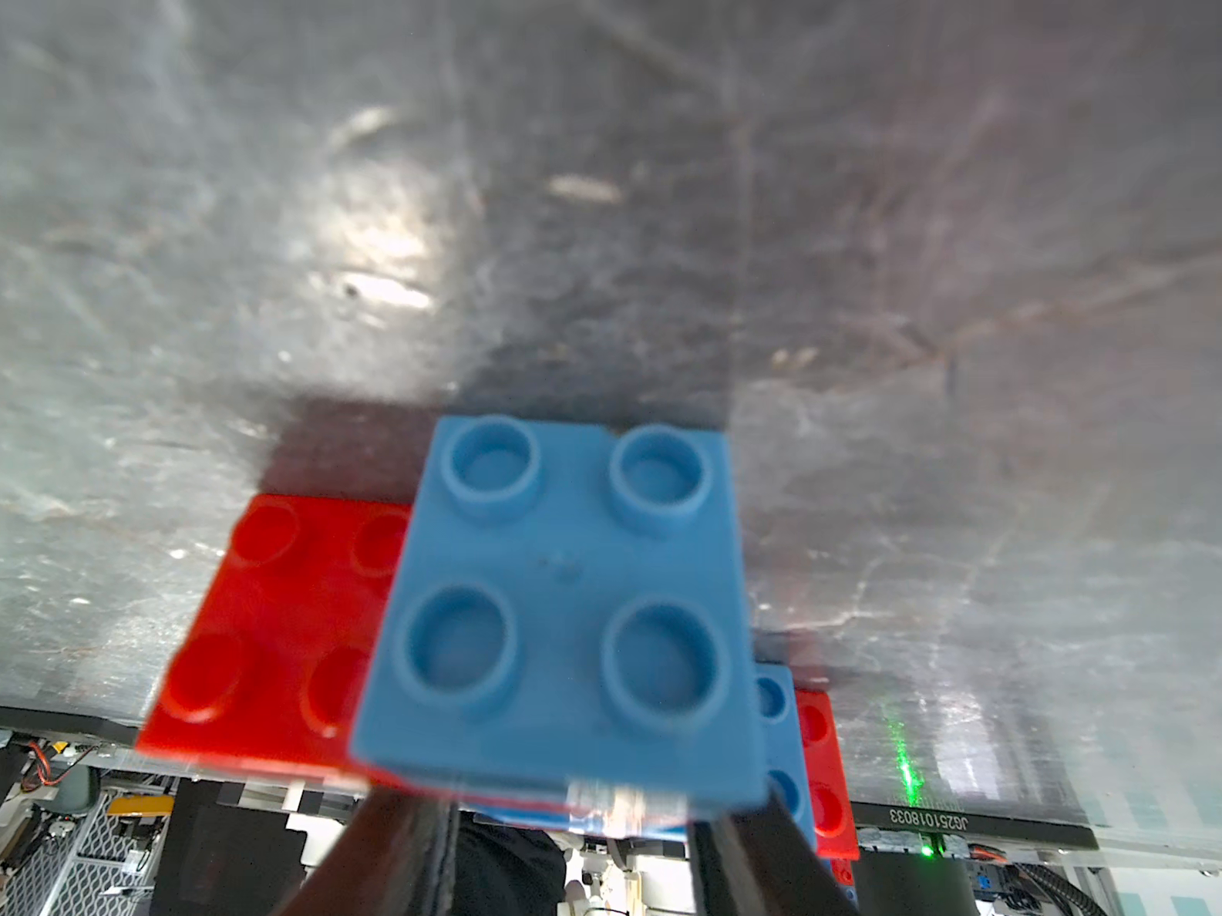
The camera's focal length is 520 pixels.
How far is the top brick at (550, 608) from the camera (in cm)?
4.6
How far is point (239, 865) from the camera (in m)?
0.076
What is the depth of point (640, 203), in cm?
4.0
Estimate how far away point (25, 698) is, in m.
0.293
